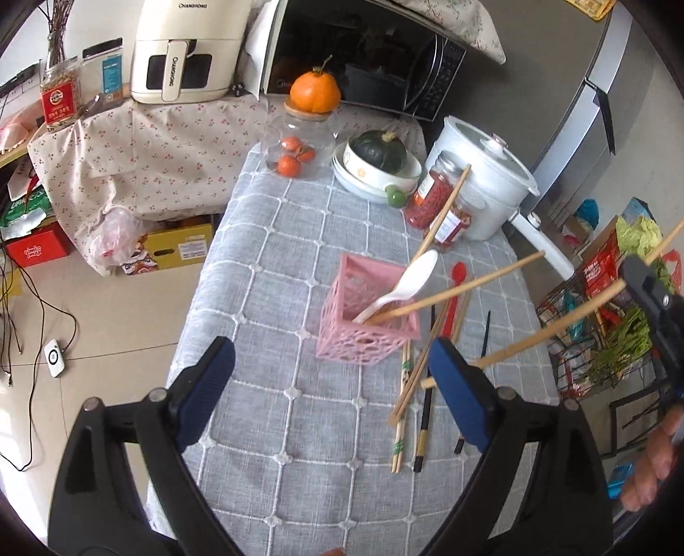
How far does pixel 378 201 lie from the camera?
1.453 ft

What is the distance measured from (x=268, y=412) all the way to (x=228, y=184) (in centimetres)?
50.4

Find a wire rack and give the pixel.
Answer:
(598, 341)

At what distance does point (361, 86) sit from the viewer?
458 mm

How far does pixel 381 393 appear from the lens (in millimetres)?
265

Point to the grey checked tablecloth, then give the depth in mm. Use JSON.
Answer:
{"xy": [298, 240], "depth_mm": 365}

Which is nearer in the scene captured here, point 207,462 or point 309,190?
point 207,462

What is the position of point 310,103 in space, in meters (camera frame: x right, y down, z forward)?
(-0.030, -0.251, 0.341)

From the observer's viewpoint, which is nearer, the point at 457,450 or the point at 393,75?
the point at 457,450

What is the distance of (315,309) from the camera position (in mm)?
308

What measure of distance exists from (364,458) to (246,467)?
0.386 ft

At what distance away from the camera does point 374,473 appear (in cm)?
20.5

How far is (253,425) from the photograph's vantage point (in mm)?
210

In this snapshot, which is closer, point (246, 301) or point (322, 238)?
point (246, 301)

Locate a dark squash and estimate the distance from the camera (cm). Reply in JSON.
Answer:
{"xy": [381, 149], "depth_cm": 41.2}

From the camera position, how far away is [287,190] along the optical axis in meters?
0.420

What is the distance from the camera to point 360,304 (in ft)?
0.987

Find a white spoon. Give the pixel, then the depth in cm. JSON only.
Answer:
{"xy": [409, 279], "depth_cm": 22.8}

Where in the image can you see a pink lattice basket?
(368, 319)

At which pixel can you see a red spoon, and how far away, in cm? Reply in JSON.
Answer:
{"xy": [456, 273], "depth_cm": 40.9}

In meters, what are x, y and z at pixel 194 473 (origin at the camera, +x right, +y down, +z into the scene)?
(-0.123, 0.185, 0.160)

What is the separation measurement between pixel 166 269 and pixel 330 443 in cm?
60.7

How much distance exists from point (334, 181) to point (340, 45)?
278 millimetres
